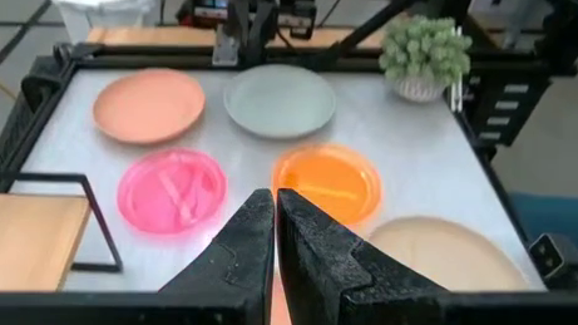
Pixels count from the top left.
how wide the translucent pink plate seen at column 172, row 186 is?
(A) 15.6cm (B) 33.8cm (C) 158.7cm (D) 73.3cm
(A) 15.6cm
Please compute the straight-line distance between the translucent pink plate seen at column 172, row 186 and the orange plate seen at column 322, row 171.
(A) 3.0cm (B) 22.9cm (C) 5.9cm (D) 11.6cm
(B) 22.9cm
